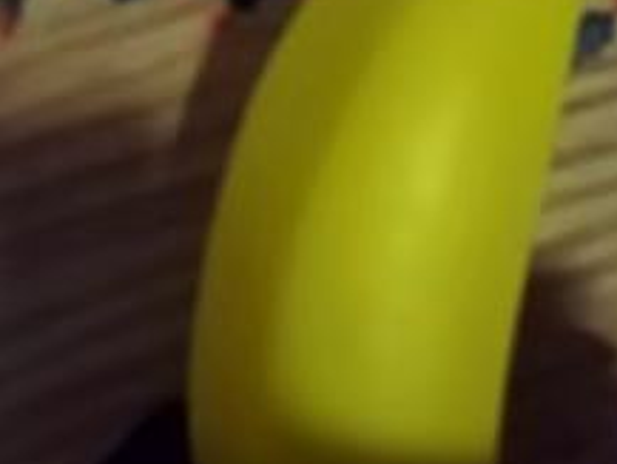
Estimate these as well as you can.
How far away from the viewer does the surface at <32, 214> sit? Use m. around 0.131 meters
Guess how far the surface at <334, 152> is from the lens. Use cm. around 10.4 centimeters
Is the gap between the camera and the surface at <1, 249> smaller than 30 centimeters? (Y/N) Y
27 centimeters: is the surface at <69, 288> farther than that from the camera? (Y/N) N
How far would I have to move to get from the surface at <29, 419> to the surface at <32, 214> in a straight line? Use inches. around 1.1 inches
